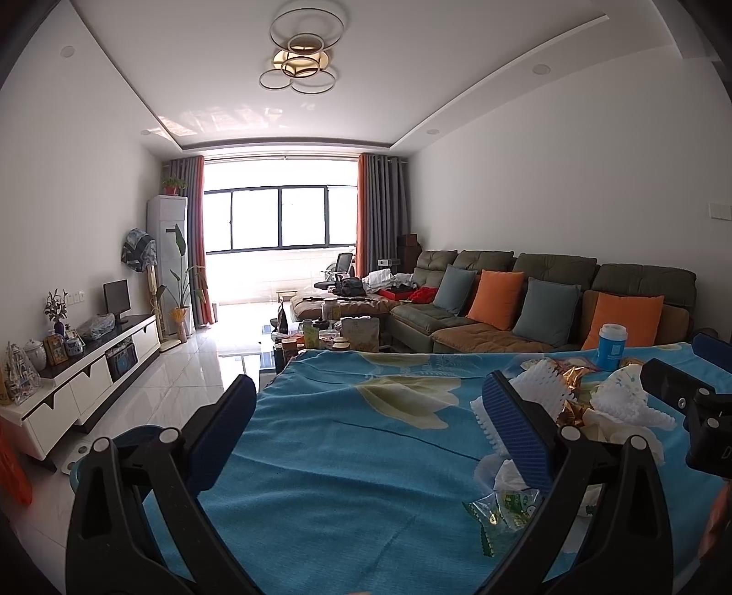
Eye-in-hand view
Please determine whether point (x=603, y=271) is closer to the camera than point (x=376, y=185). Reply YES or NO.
YES

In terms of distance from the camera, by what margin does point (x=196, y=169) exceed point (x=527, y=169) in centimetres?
105

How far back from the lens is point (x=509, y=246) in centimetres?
209

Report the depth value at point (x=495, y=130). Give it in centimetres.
204

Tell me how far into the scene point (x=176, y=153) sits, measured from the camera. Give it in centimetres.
258

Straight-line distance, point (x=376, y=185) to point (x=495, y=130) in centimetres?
186

